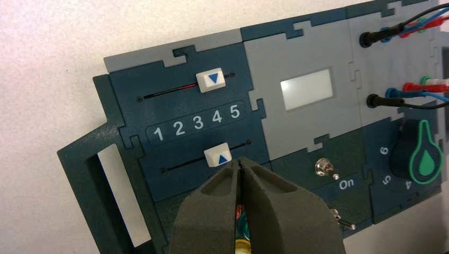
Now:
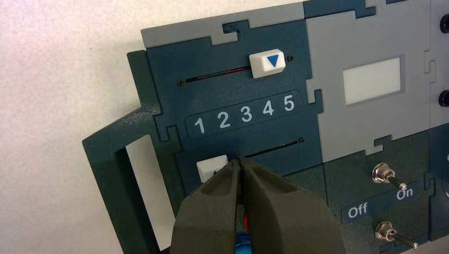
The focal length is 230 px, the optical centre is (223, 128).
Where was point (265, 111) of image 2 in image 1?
[214, 119]
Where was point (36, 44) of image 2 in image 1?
[16, 69]
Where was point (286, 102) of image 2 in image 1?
[232, 111]
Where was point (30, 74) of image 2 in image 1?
[11, 95]
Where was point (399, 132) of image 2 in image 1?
[335, 131]
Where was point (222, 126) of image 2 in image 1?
[177, 134]
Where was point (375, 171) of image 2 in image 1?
[317, 165]
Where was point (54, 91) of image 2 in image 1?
[34, 110]
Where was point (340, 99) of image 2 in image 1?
[280, 106]
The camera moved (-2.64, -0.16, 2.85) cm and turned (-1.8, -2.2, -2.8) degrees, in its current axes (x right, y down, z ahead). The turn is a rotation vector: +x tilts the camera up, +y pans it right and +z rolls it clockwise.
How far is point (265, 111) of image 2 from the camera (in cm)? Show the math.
Match in image 1: (214, 119)
Lens distortion: small
Corrected for the turn = (214, 119) rotated by (1.8, 2.2, 2.8) degrees = (223, 112)
Parallax in x = 223 - 265 = -42 px
Pixels from centre = 223 - 223 = 0 px
Depth = (focal length · move right - pixels from centre · move ahead) / parallax = (230 · (-2.64) - 0 · 2.85) / (-42) = (-607.2 - 0) / (-42) = -607.2 / (-42) = 14.5 cm
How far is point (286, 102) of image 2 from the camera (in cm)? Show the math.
Match in image 1: (232, 111)
Lens distortion: small
Corrected for the turn = (232, 111) rotated by (1.8, 2.2, 2.8) degrees = (242, 104)
Parallax in x = 242 - 286 = -44 px
Pixels from centre = 242 - 223 = 19 px
Depth = (focal length · move right - pixels from centre · move ahead) / parallax = (230 · (-2.64) - 19 · 2.85) / (-44) = (-607.2 - 54.15) / (-44) = -661.35 / (-44) = 15.0 cm
